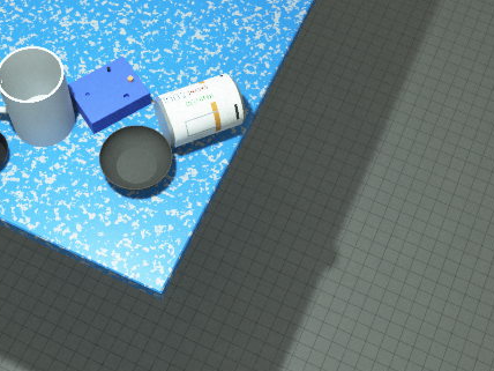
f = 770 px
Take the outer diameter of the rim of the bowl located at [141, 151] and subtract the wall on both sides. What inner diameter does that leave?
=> 9.8 centimetres
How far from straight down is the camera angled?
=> 27 degrees
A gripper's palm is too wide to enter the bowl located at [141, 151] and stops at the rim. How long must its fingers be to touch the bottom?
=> 2.5 centimetres
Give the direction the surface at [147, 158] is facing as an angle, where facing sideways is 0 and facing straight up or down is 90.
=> 89 degrees
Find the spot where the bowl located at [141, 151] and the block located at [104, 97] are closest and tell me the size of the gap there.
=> 2.7 centimetres
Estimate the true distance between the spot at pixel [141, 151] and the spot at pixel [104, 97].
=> 9.4 centimetres
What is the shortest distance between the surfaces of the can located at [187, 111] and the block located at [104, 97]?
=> 2.2 centimetres
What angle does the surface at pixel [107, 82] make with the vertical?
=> 90 degrees
